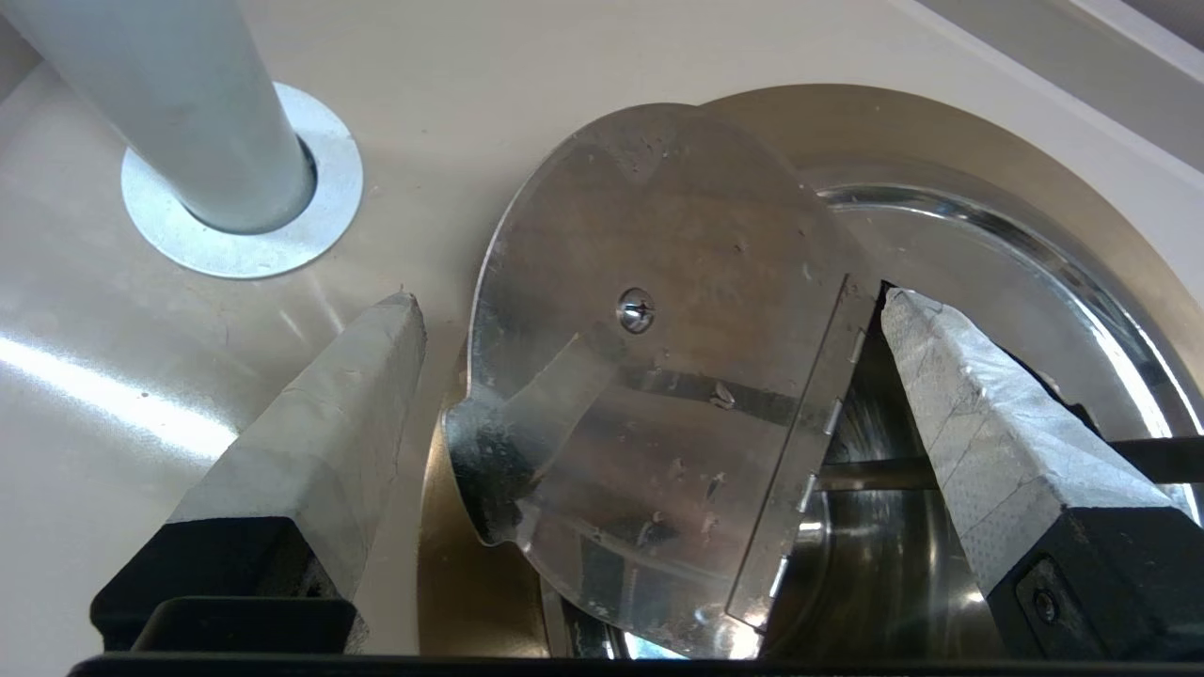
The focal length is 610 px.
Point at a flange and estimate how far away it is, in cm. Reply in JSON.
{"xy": [940, 141], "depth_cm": 23.0}
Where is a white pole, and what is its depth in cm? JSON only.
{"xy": [188, 122], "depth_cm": 12.0}
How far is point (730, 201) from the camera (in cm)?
16.8
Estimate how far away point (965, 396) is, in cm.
9.9
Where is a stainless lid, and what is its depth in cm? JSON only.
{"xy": [659, 422], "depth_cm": 15.5}
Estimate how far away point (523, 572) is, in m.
0.160
